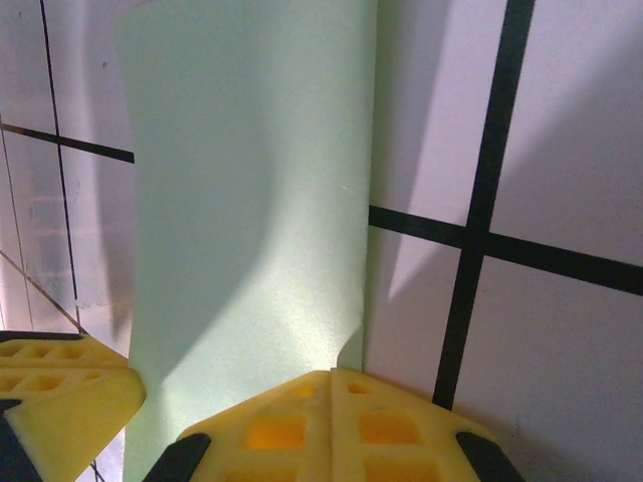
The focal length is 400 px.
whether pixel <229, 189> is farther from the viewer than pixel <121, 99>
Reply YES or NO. NO.
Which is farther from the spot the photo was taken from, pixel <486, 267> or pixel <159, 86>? Pixel <159, 86>.
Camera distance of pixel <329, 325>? 9.2 cm.
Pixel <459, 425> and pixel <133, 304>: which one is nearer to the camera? Pixel <459, 425>.
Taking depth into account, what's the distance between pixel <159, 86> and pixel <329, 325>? 8.8 cm.
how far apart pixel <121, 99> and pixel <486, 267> 13.5 cm.
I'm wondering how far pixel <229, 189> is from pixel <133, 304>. 9.0 cm.
